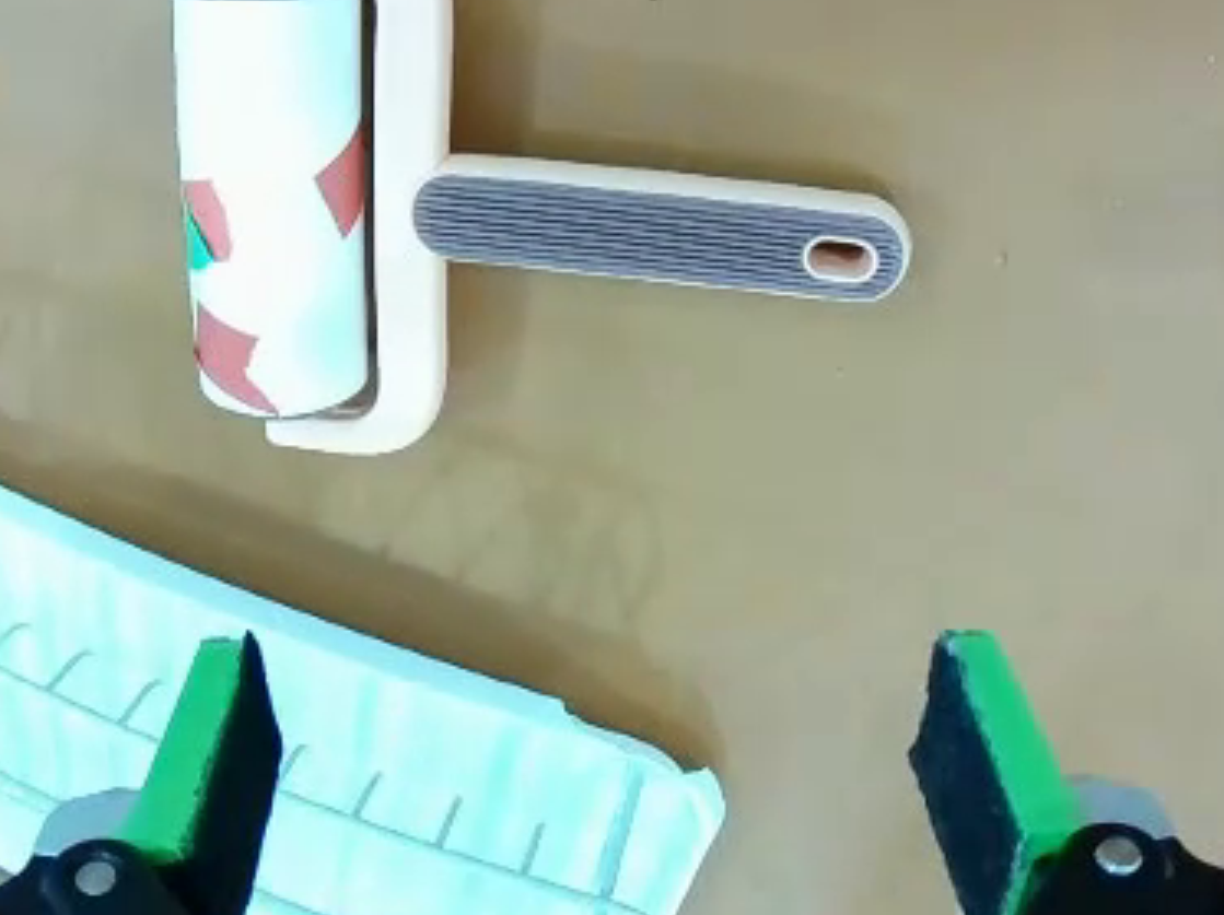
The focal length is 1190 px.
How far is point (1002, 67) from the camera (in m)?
0.258
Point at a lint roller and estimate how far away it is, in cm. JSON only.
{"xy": [329, 198], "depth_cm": 25.4}
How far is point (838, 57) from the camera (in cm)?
26.3
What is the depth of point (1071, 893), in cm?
9.2
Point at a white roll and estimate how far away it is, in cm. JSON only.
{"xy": [264, 27], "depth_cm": 22.9}
